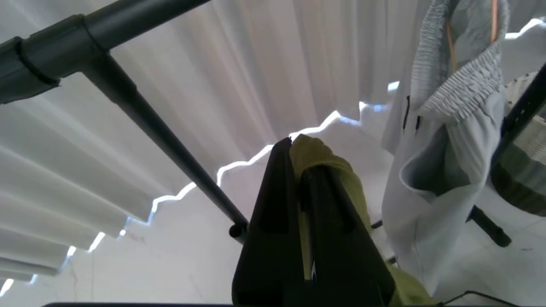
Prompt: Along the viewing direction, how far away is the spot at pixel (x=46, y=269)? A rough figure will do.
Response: 140 cm

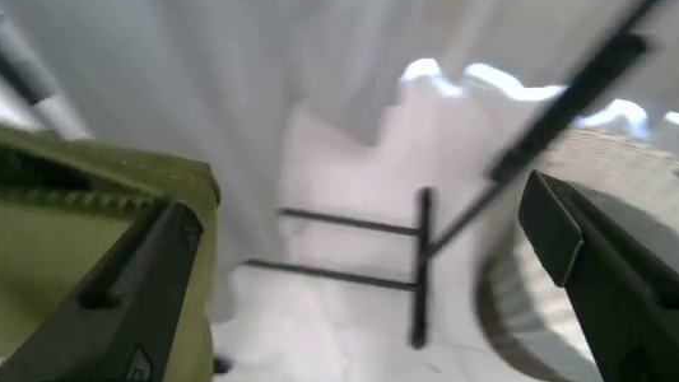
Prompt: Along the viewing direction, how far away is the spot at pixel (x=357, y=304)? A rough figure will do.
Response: 100 cm

